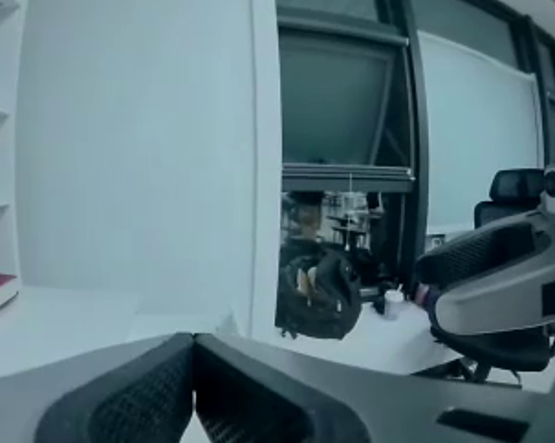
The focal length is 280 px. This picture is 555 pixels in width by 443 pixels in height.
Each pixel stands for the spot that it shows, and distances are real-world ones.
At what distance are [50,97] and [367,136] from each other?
1.724 m

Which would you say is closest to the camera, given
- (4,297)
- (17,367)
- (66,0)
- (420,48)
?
(17,367)

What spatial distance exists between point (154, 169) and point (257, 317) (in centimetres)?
71.6

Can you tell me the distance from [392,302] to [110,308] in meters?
1.325

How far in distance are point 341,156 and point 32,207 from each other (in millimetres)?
1649

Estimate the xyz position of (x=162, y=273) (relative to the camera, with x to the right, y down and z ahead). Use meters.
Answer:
(-0.418, 0.202, 0.958)

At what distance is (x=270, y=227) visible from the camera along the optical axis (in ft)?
3.552

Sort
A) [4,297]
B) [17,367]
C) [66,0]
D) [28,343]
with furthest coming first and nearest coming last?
[66,0] → [4,297] → [28,343] → [17,367]

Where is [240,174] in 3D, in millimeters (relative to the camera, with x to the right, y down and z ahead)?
(-131, -173, 1014)

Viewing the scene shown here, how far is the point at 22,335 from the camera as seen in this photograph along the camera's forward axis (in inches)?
14.46

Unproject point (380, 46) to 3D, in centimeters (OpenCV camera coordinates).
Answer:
(68.1, -103.4, 155.1)

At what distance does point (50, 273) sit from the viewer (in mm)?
819

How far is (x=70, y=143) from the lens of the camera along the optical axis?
0.778 metres

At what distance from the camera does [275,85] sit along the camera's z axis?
101.5 cm

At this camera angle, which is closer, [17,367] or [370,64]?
[17,367]

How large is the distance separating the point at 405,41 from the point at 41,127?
6.537ft

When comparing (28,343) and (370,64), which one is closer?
(28,343)

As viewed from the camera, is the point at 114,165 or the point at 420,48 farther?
the point at 420,48

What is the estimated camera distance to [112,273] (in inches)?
35.26

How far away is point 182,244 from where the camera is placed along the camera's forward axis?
969mm

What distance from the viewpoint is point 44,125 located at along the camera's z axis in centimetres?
73.5

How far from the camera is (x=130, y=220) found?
0.892 m

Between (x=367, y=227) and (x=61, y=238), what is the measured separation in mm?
1684
